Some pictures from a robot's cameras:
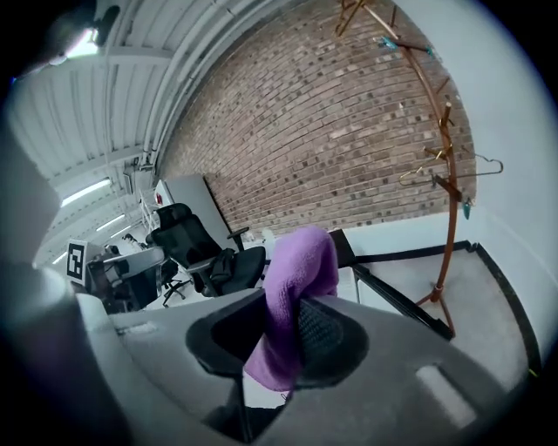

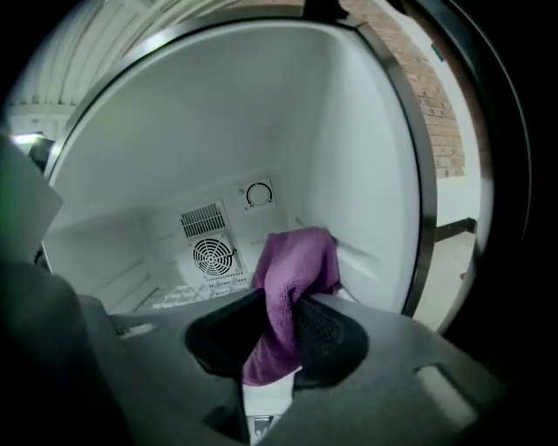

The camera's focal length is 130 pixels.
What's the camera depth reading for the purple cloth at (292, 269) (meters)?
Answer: 0.090 metres
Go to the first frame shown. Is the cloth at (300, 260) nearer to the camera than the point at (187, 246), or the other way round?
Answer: the cloth at (300, 260)
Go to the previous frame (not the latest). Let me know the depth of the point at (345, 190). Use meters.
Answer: 0.914 metres
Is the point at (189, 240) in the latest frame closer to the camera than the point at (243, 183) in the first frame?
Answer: yes
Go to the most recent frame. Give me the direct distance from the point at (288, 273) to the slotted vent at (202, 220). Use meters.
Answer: 0.199 metres
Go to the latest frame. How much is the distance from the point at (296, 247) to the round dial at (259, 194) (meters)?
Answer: 0.145 metres
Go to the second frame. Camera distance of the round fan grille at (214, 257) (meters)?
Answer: 0.230 metres
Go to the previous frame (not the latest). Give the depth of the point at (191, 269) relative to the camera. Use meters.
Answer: 0.644 metres
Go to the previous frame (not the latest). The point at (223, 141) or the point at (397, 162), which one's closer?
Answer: the point at (397, 162)
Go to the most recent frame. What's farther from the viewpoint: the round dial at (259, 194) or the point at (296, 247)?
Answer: the round dial at (259, 194)
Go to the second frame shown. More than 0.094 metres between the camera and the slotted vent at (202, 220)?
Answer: yes
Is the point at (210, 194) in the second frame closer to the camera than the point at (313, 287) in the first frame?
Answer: no
